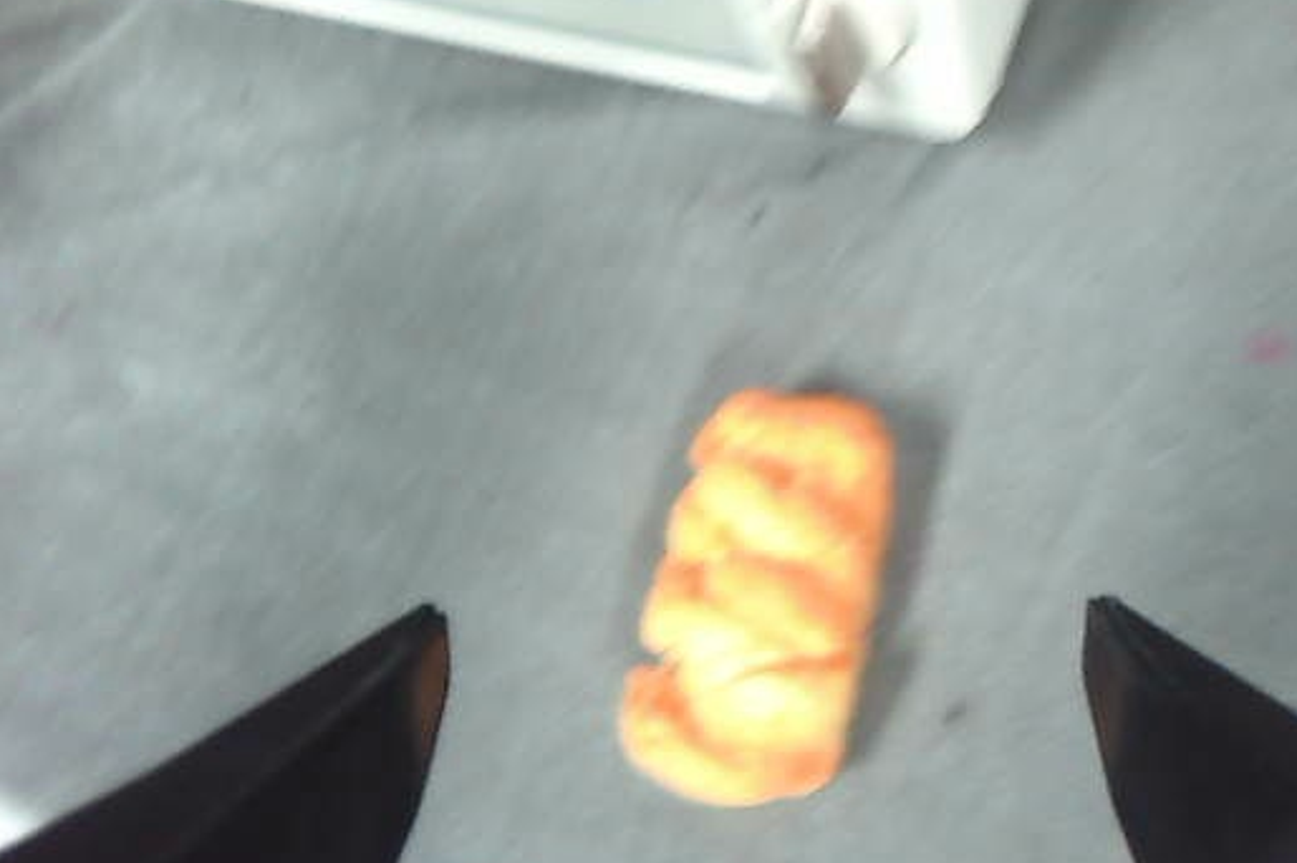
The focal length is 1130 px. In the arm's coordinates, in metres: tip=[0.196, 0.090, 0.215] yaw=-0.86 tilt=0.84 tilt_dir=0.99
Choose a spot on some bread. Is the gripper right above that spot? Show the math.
Bread: pixel (763, 596)
Spot straight below the gripper: (979, 781)
Gap right in the picture ≈ -0.046 m
Gap up in the picture ≈ 0.041 m
Picture right, in the arm's axes = (cos(yaw), sin(yaw)) = (cos(-0.86), sin(-0.86)) = (0.652, -0.758)
Picture up, in the arm's axes = (-sin(yaw), cos(yaw)) = (0.758, 0.652)
Move = gap right · picture right + gap up · picture up = -0.046 · (0.652, -0.758) + 0.041 · (0.758, 0.652) = (0.001, 0.062) m
Goal = tip + move = (0.196, 0.090) + (0.001, 0.062) = (0.197, 0.152) m
Length of the move = √(0.001² + 0.062²) = 0.062 m
Lined up (within 0.02 m)? 0.062 ≥ 0.02, so no
